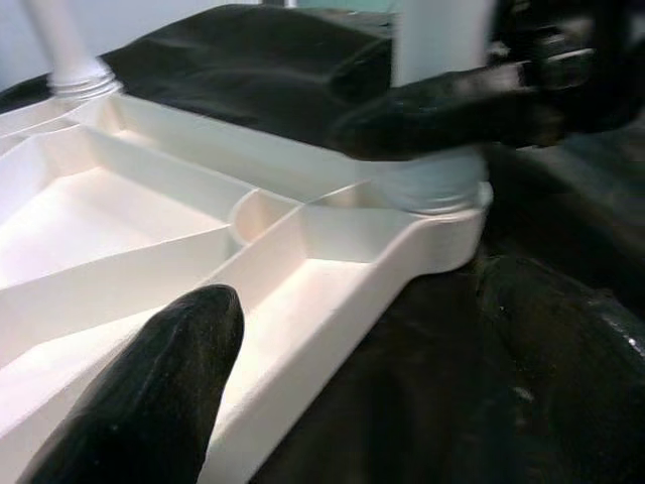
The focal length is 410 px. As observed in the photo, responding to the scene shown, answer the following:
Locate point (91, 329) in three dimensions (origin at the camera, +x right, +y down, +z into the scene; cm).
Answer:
(-10.0, 3.7, 17.2)

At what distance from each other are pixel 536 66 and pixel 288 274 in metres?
0.125

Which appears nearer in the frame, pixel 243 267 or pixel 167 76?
pixel 243 267

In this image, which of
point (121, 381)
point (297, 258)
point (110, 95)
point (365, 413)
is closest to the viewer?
point (121, 381)

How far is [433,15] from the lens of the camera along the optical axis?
5.31 inches

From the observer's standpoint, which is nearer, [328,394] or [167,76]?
[328,394]

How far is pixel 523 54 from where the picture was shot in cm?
14.0

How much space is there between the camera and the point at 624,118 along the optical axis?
15.2 cm

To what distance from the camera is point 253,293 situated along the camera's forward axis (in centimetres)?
16.9

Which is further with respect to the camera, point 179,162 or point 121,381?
point 179,162

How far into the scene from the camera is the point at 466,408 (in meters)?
0.146

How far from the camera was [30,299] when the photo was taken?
16.0cm

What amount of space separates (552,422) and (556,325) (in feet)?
0.058

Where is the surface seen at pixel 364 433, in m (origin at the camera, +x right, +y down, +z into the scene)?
(0.013, 0.066, 0.139)

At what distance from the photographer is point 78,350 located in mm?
163

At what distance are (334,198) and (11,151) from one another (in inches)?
8.95

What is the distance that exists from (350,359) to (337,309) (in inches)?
1.26

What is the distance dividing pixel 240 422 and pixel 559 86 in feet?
0.484

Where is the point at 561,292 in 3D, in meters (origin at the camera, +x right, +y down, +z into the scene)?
(0.044, 0.010, 0.075)

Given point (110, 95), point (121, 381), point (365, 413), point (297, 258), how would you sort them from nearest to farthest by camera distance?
1. point (121, 381)
2. point (365, 413)
3. point (297, 258)
4. point (110, 95)

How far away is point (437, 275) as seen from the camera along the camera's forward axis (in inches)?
7.63

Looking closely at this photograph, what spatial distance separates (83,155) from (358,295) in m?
0.242

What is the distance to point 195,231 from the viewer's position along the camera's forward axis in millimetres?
220
